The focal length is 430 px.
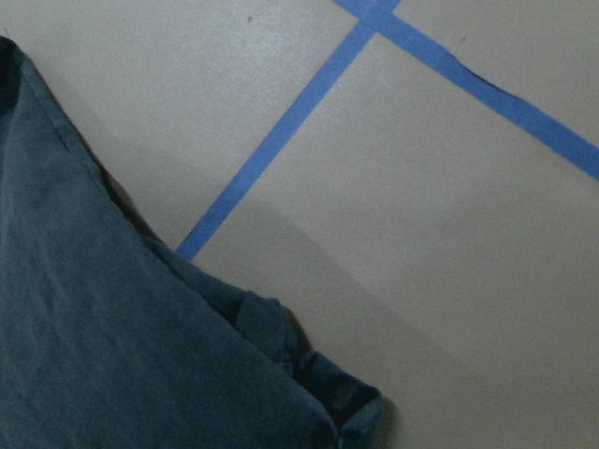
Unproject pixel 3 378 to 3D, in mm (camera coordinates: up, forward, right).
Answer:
(-79, 220, -152)

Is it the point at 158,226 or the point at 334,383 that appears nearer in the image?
the point at 334,383

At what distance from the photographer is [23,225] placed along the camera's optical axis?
21.6 cm

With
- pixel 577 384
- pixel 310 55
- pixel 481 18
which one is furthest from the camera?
pixel 310 55

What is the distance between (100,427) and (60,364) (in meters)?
0.036

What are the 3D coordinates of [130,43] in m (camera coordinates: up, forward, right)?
(0.098, 0.235, -0.092)

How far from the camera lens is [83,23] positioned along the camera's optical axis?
9.74 inches

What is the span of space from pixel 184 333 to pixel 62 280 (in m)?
0.067

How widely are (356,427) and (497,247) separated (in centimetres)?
8.9

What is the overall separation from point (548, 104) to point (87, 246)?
0.681ft

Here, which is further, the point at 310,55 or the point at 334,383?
the point at 310,55

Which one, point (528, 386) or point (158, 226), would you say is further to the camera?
point (158, 226)

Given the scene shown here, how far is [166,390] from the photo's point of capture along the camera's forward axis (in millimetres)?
190

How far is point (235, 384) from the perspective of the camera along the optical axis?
0.592 ft

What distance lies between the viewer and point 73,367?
0.666 feet

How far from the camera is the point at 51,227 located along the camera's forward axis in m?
0.210

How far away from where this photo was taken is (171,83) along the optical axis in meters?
0.223

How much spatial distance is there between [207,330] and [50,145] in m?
0.134

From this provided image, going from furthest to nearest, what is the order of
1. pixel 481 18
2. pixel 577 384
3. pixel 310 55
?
pixel 310 55 > pixel 481 18 > pixel 577 384

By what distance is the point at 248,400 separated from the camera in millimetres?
178

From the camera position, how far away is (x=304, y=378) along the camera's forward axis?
182mm

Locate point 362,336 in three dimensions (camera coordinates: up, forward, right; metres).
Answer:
(-0.047, 0.179, 0.026)

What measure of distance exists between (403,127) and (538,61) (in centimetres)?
5.7
